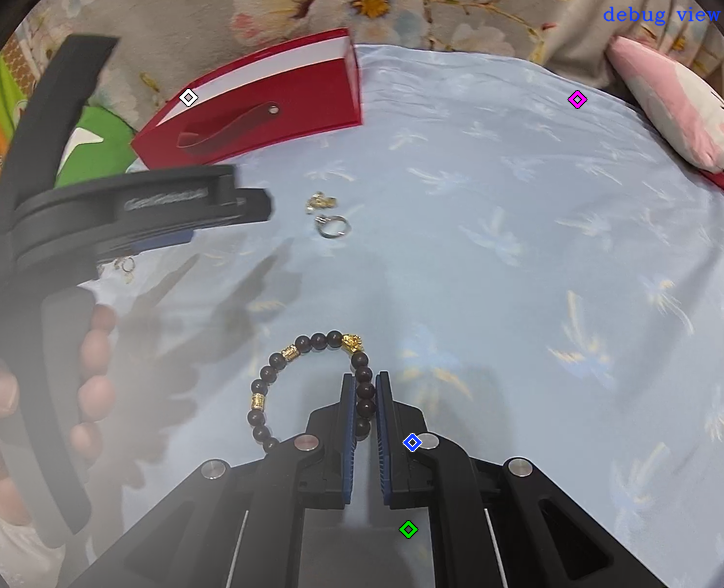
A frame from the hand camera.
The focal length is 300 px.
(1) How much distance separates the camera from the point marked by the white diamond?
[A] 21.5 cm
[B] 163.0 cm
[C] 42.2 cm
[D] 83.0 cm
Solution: [C]
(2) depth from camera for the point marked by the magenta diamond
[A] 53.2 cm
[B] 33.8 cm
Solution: [B]
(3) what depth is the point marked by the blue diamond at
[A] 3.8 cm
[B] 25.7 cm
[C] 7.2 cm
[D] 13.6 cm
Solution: [C]
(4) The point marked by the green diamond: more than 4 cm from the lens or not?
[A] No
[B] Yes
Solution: [B]
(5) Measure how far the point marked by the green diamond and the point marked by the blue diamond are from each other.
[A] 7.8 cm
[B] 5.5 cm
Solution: [B]
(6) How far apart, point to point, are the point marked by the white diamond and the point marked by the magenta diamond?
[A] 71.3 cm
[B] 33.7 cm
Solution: [A]
